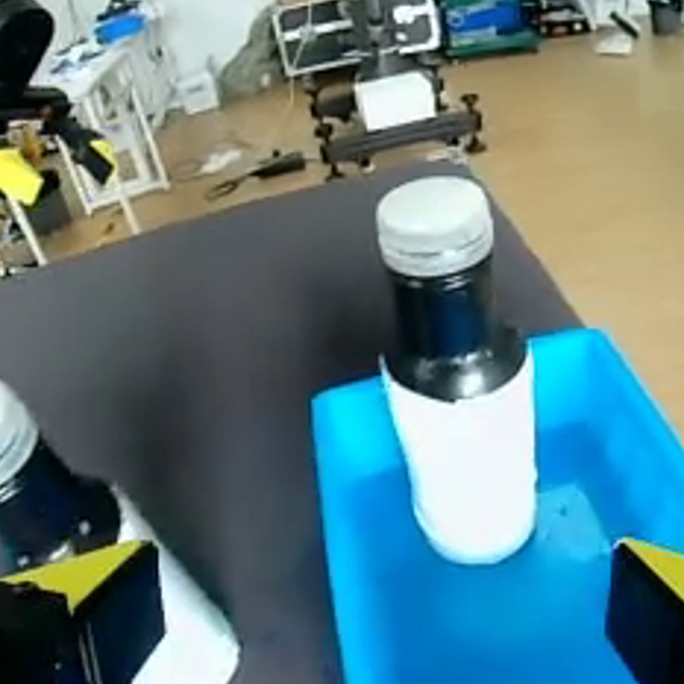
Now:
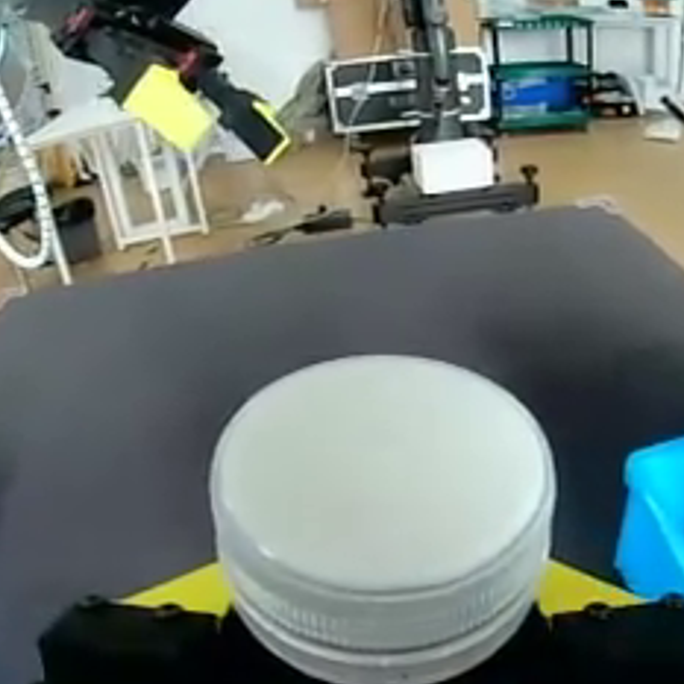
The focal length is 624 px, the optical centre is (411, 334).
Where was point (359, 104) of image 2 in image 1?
[304, 46]
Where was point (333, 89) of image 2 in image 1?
[281, 33]
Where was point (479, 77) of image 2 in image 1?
[424, 8]
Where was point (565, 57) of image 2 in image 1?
out of view
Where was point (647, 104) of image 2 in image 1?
[598, 20]
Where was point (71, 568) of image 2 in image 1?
hidden
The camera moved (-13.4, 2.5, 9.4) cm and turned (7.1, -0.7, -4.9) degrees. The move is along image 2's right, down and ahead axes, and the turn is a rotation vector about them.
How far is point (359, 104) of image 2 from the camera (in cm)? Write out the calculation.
Match in image 1: (304, 46)
Lens distortion: too large to triangulate
Depth ≈ 336.4 cm
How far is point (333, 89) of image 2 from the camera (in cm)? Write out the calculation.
Match in image 1: (281, 33)
Lens distortion: too large to triangulate
Depth ≈ 333.9 cm
